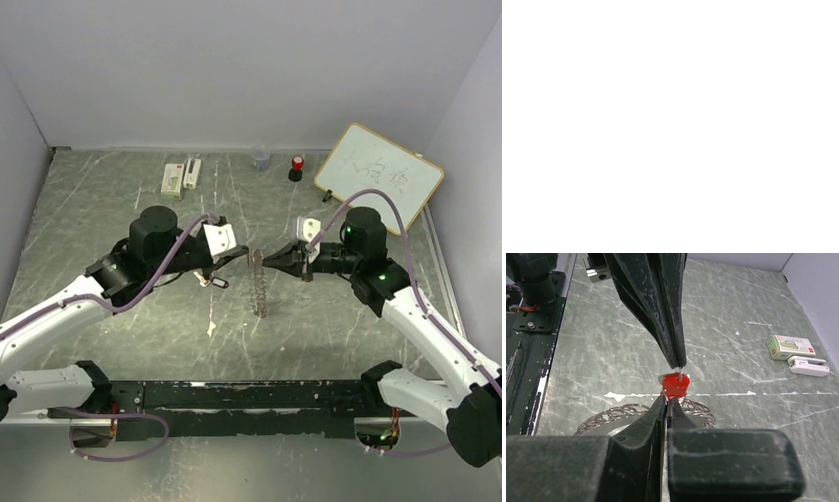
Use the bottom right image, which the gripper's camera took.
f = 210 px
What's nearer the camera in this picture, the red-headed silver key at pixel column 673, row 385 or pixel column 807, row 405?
The closer one is the red-headed silver key at pixel column 673, row 385.

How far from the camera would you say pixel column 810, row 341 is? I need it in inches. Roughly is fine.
Its depth is about 24 inches.

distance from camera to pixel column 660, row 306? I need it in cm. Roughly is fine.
Depth: 13 centimetres.

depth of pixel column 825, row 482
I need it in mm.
About 394 millimetres from the camera.

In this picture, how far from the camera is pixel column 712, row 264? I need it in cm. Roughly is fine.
Its depth is about 70 centimetres.

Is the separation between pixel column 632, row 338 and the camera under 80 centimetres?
yes

